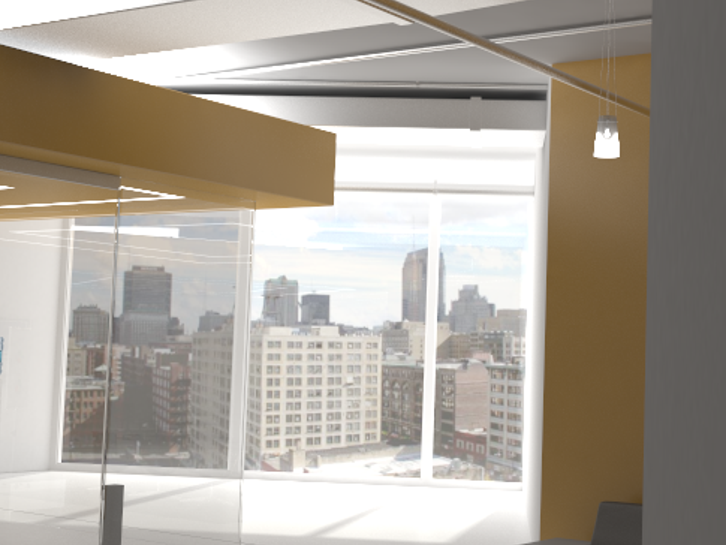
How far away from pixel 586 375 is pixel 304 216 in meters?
9.35

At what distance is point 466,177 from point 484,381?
9.94ft

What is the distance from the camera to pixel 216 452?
12.1 metres

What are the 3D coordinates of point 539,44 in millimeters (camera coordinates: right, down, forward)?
(1474, -1905, 11013)

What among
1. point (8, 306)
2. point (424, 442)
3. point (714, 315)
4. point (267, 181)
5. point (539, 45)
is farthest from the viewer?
point (424, 442)

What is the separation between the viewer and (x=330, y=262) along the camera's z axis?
19962 millimetres

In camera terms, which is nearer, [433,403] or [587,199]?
[587,199]

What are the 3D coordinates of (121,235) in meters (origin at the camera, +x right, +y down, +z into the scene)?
(-2.02, -0.31, 11.13)

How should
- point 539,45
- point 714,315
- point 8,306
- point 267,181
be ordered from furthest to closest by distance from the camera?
point 267,181 > point 539,45 > point 8,306 > point 714,315

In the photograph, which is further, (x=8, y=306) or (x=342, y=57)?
(x=342, y=57)

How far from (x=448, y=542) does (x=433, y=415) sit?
19.9ft

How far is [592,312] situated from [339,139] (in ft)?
12.4

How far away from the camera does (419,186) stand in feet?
56.5

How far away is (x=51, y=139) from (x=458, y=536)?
21.5ft

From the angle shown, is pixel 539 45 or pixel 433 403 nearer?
pixel 539 45

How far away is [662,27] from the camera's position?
3338 mm

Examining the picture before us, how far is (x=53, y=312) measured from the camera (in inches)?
415

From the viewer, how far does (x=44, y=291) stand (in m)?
10.5

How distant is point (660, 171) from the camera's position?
329 cm

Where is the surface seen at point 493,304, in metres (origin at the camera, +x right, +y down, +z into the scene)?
(1.93, 0.47, 19.67)

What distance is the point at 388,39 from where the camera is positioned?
1106 cm

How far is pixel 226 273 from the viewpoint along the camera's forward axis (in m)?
12.2

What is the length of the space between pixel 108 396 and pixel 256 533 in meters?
3.38
